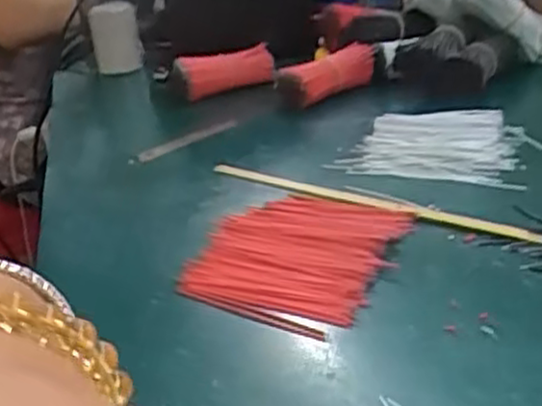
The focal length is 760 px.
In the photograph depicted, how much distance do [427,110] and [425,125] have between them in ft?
0.075

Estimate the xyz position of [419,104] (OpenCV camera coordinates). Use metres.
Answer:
(0.094, -0.062, 0.478)

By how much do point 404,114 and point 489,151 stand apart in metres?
0.075

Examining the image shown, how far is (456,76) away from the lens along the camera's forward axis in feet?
1.613

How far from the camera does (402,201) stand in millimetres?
397

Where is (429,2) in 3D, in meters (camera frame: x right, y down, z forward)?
(0.105, -0.133, 0.500)

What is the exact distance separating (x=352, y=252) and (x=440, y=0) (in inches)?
9.52

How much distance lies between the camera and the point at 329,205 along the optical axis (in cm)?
39.5

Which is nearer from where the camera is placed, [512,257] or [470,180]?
[512,257]

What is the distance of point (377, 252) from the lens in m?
0.344

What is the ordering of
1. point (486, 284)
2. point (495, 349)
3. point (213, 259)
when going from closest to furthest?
1. point (495, 349)
2. point (486, 284)
3. point (213, 259)

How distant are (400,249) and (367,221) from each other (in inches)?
1.00

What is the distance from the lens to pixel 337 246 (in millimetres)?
350

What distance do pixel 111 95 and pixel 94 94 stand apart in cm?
5.4

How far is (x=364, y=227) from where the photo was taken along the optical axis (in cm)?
36.5

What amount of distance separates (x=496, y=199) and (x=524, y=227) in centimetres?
3.4

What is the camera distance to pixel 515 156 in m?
0.422

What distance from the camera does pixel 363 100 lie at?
50.6cm

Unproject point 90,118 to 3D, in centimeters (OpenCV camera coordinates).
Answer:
(-23.9, -11.1, 99.3)

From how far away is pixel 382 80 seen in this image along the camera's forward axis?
1.686ft

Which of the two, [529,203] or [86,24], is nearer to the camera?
[529,203]

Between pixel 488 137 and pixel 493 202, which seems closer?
pixel 493 202

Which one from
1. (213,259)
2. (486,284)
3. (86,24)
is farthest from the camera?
(86,24)
